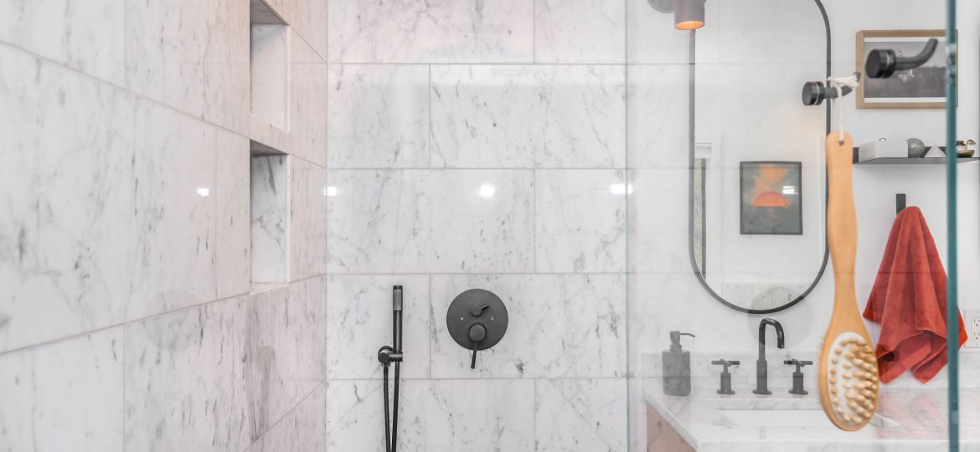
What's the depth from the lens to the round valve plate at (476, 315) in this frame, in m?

2.4 meters.

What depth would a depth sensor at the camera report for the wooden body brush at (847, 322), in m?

1.2 meters.

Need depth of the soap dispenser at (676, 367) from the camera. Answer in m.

2.0 meters.

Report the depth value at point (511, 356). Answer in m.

2.4 meters.

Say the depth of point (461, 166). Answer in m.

2.4 meters.

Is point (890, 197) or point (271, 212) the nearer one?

Point (890, 197).

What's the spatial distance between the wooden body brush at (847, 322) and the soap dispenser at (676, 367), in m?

0.8 meters.

